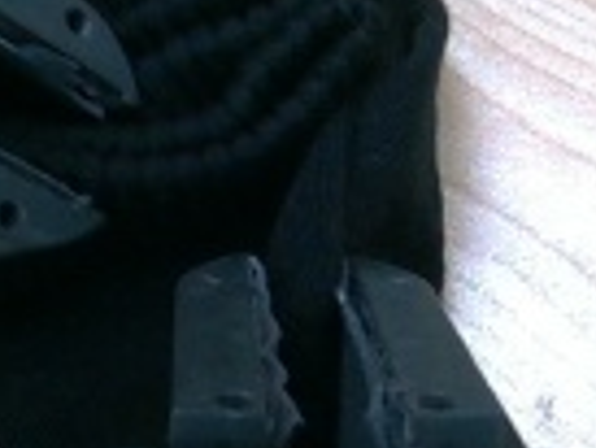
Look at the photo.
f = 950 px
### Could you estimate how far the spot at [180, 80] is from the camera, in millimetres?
119

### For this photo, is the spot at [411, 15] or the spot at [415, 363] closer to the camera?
spot at [415, 363]

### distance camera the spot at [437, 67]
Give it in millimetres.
118

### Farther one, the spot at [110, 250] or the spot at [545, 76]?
spot at [545, 76]

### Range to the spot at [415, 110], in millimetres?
109

